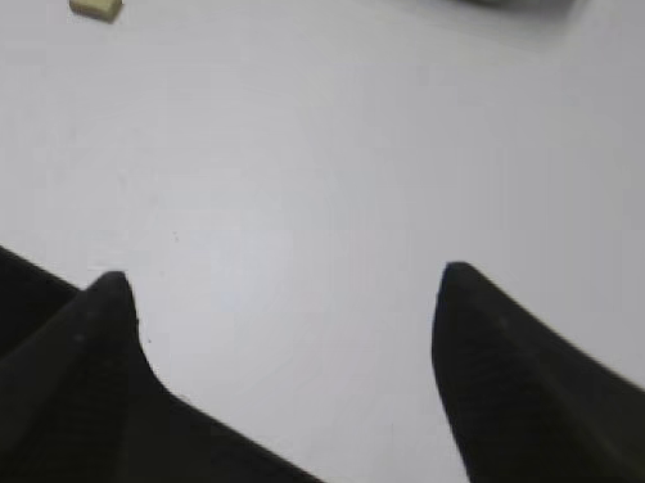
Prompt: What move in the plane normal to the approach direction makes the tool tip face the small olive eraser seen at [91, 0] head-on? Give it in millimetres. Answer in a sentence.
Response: Centering the claw on the small olive eraser seen at [91, 0] means moving it 136mm to the left and 6mm up.

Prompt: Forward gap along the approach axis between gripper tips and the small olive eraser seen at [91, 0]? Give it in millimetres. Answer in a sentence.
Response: Depth-wise, along the approach, the small olive eraser seen at [91, 0] lies in front of the fingers by 378mm.

